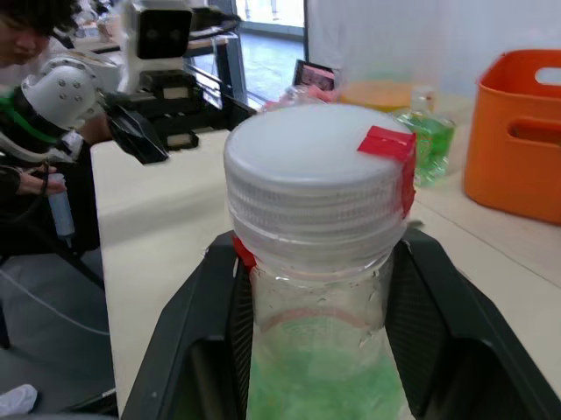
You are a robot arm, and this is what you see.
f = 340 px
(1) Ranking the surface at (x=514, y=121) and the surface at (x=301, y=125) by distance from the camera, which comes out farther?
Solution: the surface at (x=514, y=121)
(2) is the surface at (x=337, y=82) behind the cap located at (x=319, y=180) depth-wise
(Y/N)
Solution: Y
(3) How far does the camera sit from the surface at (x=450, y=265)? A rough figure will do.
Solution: 7 centimetres
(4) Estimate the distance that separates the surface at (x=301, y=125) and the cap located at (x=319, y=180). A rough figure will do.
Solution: 2 centimetres
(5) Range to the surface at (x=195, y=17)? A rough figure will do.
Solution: 26 centimetres
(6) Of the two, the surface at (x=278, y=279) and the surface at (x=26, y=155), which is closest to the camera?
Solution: the surface at (x=278, y=279)
